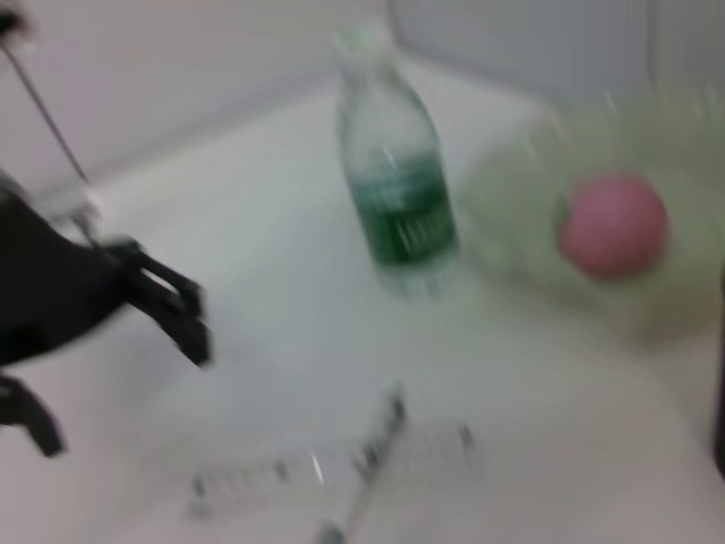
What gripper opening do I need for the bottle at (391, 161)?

Around 5.9 centimetres, I'd say.

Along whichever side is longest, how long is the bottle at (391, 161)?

My estimate is 17.1 centimetres.

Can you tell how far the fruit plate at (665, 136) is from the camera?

About 47.8 centimetres from the camera.

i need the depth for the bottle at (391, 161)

Somewhere near 39.3 centimetres.

